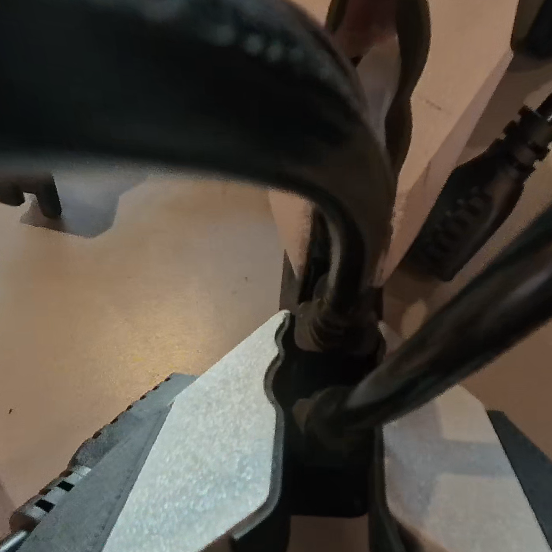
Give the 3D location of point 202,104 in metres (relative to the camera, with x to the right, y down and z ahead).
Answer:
(-0.006, -0.014, 0.042)

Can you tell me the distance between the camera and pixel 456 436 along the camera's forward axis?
0.077 metres

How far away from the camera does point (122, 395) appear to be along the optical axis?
0.562 ft

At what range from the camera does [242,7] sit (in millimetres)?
44

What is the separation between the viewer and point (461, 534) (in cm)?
5.8

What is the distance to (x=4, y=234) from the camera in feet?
0.688

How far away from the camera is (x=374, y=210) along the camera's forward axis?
0.068m

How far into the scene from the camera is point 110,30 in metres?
0.038

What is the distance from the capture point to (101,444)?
0.122 meters

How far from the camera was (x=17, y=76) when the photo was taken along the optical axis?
0.115 ft

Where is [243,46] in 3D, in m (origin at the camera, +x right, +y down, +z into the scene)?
(-0.002, -0.019, 0.043)
